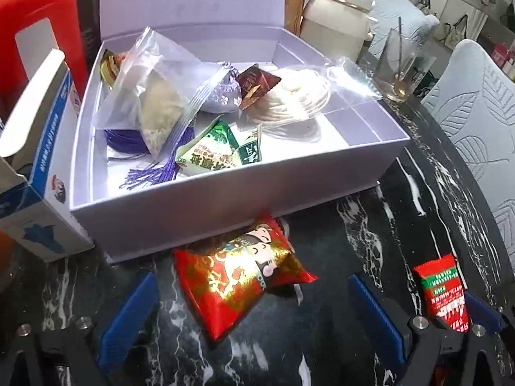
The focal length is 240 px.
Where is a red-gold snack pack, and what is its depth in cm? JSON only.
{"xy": [223, 283], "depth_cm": 10.2}
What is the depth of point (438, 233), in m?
0.18
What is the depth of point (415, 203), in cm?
19.6
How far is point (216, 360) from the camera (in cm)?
10.8
